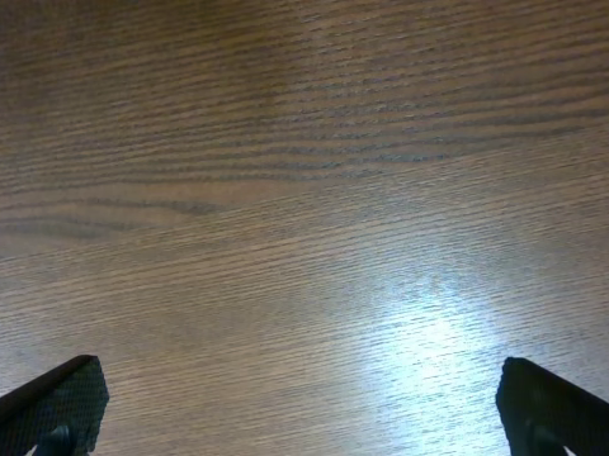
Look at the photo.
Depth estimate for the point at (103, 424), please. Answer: About 209 mm.
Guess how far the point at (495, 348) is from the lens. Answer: About 213 mm.
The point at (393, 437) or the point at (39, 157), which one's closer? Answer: The point at (39, 157).
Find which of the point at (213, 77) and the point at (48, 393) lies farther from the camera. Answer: The point at (213, 77).
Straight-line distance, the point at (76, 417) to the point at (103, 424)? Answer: About 151 mm.
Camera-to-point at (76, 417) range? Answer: About 83 mm.
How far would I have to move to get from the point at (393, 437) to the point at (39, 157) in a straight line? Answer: About 222 mm.
